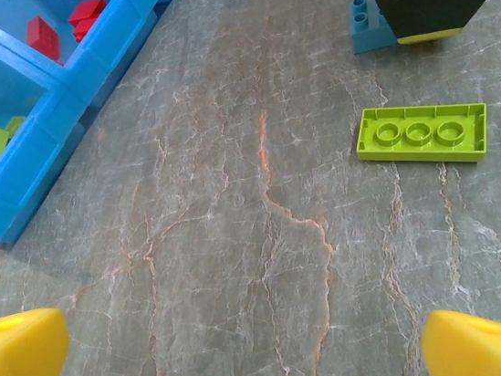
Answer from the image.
Would shoving the blue brick seen at [370, 30] leftward bring it closer to the middle of the picture? -> Yes
If pixels are streamed from the bottom row upward, does the green lego seen at [431, 133] arrive before the blue brick seen at [370, 30]? -> Yes
After turning the picture upside down, would the green lego seen at [431, 133] end up nearer the top edge than the blue brick seen at [370, 30]? -> Yes
